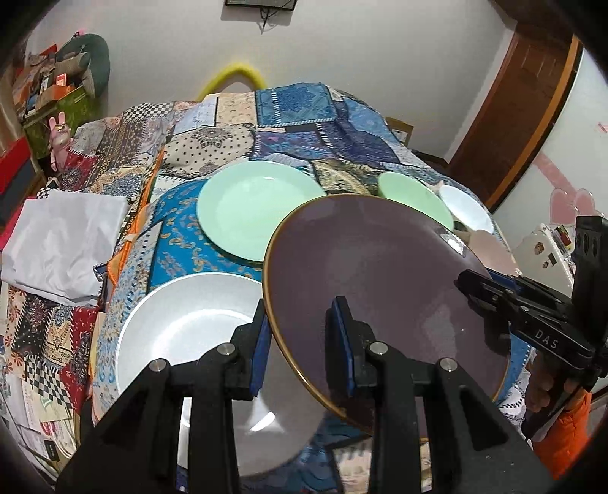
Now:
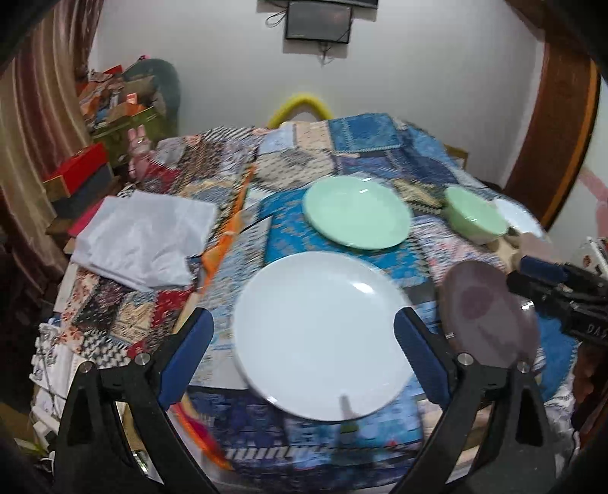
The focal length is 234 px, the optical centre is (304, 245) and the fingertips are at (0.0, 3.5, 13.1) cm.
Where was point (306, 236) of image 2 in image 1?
[198, 246]
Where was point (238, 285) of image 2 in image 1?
[126, 314]
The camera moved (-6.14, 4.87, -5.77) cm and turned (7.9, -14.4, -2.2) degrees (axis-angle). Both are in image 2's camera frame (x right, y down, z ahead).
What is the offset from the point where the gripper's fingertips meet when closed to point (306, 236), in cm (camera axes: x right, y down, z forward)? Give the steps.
Match in image 1: (198, 246)
Lens distortion: too large to triangulate
Depth by eye ≈ 32.7 cm
Right of the camera = (x − centre x) × depth ÷ focal length = (306 − 304) × 32.7 ÷ 234 = 0.3 cm
Down from the camera = (y − centre y) × depth ÷ focal length = (236 − 245) × 32.7 ÷ 234 = -1.3 cm
From the fingertips = (right, down, depth) − fingertips = (0.3, -1.3, 32.7) − (0.0, 3.5, 13.1) = (0.3, -4.8, 19.6) cm
Is that point where the fingertips would close? no
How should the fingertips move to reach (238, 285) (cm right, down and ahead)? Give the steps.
Match in image 1: (126, 314)
Lens distortion: too large to triangulate
Depth by eye ≈ 28.4 cm
Right of the camera ≈ -8.4 cm
Down from the camera ≈ 5.0 cm
From the fingertips = (right, down, depth) − fingertips = (-8.4, 5.0, 28.4) − (0.0, 3.5, 13.1) = (-8.4, 1.5, 15.3) cm
Is that point where the fingertips would close? no
